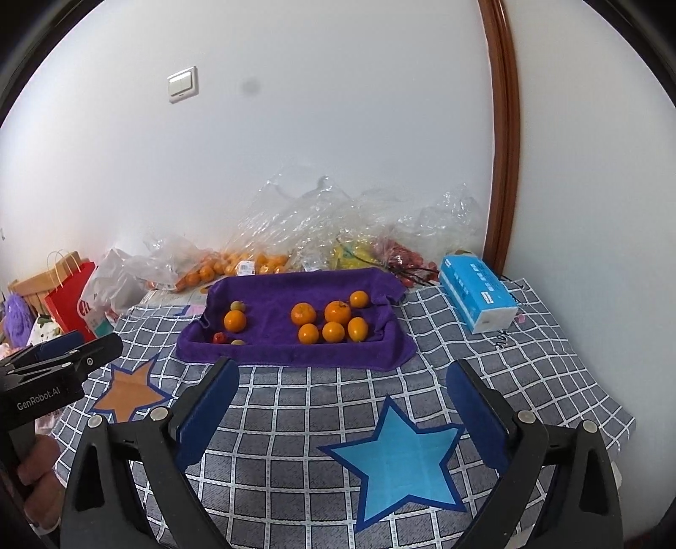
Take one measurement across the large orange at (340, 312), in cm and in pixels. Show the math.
Actual size ≈ 4.3 cm
Endpoints: (325, 309), (351, 315)
Size in the image = √((351 - 325)² + (315 - 309)²) = 27 px
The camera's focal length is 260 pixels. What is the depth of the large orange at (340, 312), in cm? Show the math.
Distance from the camera = focal length × actual size / size in the image = 260 × 4.3 / 27 = 41.4 cm
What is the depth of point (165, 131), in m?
0.47
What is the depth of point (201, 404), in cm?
7.3
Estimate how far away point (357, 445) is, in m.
0.26
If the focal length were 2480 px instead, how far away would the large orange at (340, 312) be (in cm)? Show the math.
Distance from the camera = focal length × actual size / size in the image = 2480 × 4.3 / 27 = 395.0 cm
